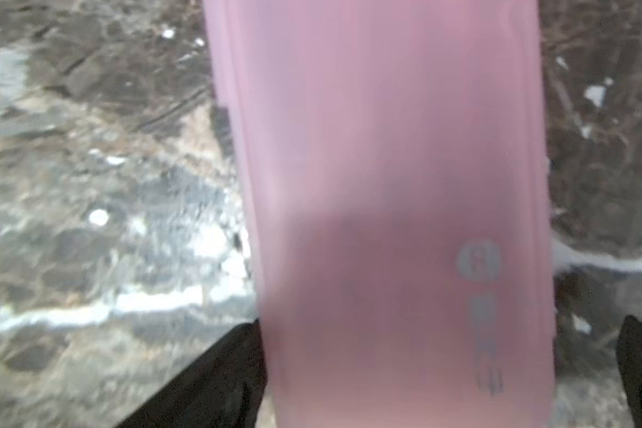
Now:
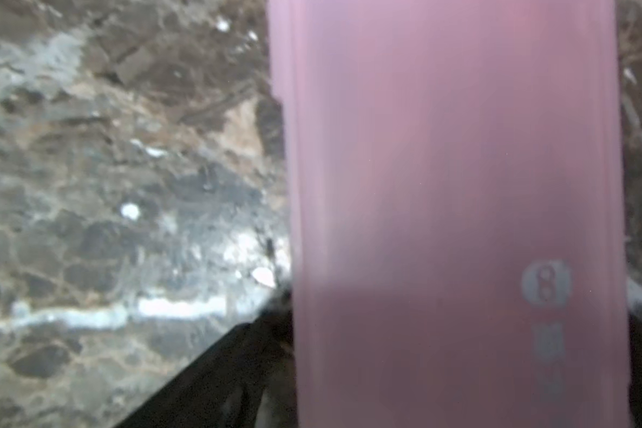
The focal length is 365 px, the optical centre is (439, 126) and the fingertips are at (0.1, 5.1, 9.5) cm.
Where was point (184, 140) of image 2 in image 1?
[143, 147]
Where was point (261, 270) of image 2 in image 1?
[230, 261]
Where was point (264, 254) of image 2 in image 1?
[232, 247]
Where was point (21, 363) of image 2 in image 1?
[12, 360]
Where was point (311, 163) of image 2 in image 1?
[261, 167]
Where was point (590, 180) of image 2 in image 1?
[515, 167]
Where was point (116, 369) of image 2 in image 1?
[105, 358]
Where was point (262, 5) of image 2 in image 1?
[203, 14]
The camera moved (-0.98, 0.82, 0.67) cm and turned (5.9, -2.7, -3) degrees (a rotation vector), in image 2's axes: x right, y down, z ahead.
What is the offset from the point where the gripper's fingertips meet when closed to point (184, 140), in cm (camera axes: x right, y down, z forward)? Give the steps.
Match in image 1: (143, 147)
Lens distortion: small
Without the rotation = (143, 147) rotated by (-5.9, 2.7, 3) degrees = (166, 169)
Parallax in y = 169 - 140 = 29 px
Pixels from centre = 169 - 126 = 43 px
Depth = (focal length * move down - pixels from centre * move ahead) / parallax = (365 * 0.82 - 43 * 0.67) / 29 = (299.3 - 28.81) / 29 = 270.49 / 29 = 9.3 cm
Right of the camera = (x - centre x) * depth / focal length = (184 - 439) * 9.3 / 365 = -6.5 cm
Down from the camera = (y - centre y) * depth / focal length = (140 - 126) * 9.3 / 365 = 0.4 cm
Offset = (right, down, depth) - fingertips = (-6.5, 0.4, 9.3) - (0.1, 5.1, 9.5) = (-6.6, -4.7, -0.2) cm
Would closing now pinch that exact spot? no
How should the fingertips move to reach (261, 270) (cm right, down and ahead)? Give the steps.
Match in image 1: (230, 261)
Lens distortion: small
Without the rotation = (230, 261) rotated by (-5.9, 2.7, 3) degrees = (236, 290)
Parallax in x = 236 - 261 = -25 px
Pixels from centre = 236 - 439 = -203 px
Depth = (focal length * move right - pixels from centre * move ahead) / parallax = (365 * (-0.98) - (-203) * 0.67) / (-25) = (-357.7 - (-136.01)) / (-25) = -221.69 / (-25) = 8.9 cm
Right of the camera ~ -4.3 cm
Down from the camera ~ 3.2 cm
Offset = (right, down, depth) - fingertips = (-4.3, 3.2, 8.9) - (0.1, 5.1, 9.5) = (-4.4, -1.9, -0.6) cm
Would closing now pinch that exact spot? no
